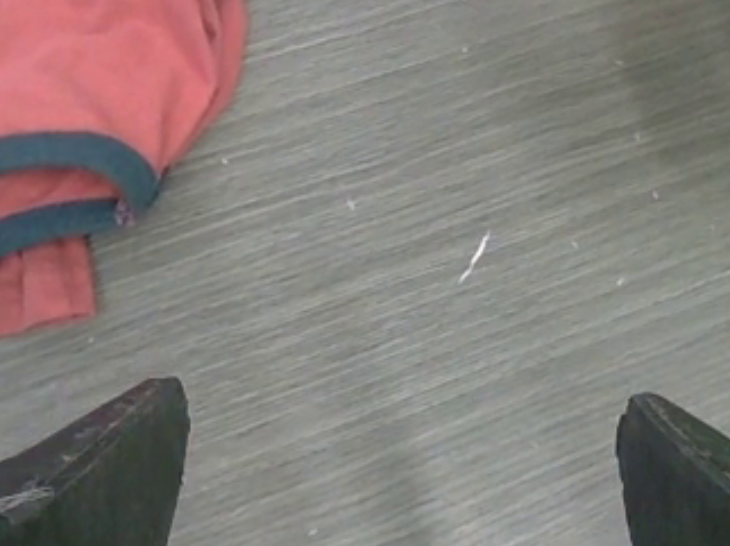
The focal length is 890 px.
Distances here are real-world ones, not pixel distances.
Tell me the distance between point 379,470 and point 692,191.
7 inches
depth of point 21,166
13 inches
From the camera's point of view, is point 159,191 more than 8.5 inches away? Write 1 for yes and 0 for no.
1
